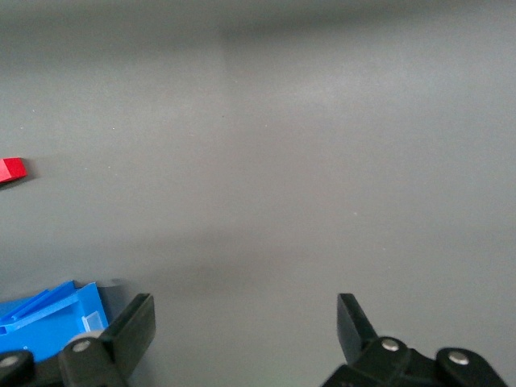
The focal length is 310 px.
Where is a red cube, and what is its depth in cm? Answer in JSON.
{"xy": [13, 169], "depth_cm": 55.0}
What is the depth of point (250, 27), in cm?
51.0
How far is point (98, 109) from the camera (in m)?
0.546
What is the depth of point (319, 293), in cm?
59.0
